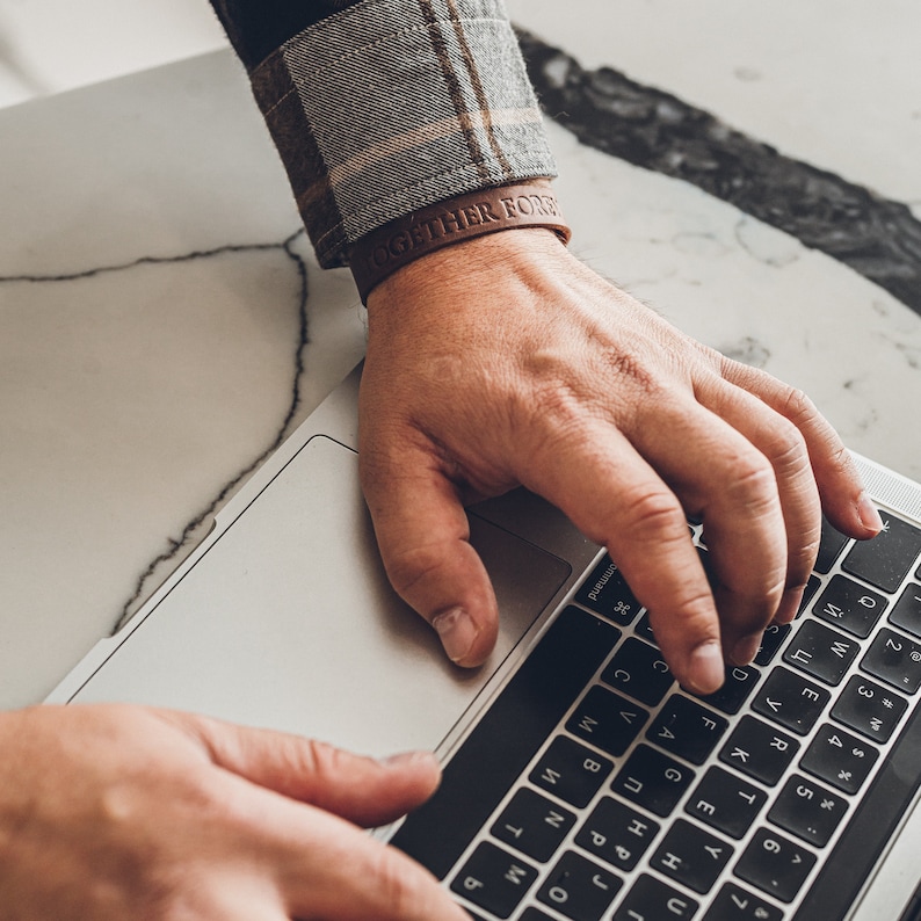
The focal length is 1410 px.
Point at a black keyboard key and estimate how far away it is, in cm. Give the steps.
Pixel: (507, 740)
Edges: (419, 861), (595, 617)
Size in pixels = sqrt((595 - 419)**2 + (861 - 617)**2) = 301 px
Actual size ~ 8.1 cm
Distance from the camera = focal length * actual size / size in pixels = 1410 * 8.1 / 301 = 37.9 cm
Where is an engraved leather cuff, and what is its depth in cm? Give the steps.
Pixel: (451, 229)
Edges: (349, 261), (556, 196)
Size in pixels = sqrt((556 - 349)**2 + (261 - 196)**2) = 217 px
Actual size ~ 6.9 cm
Distance from the camera = focal length * actual size / size in pixels = 1410 * 6.9 / 217 = 44.8 cm
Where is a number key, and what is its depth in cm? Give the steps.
Pixel: (775, 864)
Edges: (744, 853), (806, 876)
Size in pixels = sqrt((806 - 744)**2 + (876 - 853)**2) = 66 px
Actual size ~ 1.7 cm
Distance from the camera = focal length * actual size / size in pixels = 1410 * 1.7 / 66 = 36.3 cm
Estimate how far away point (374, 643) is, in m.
0.392
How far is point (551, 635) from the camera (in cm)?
39.6
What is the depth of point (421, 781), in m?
0.361
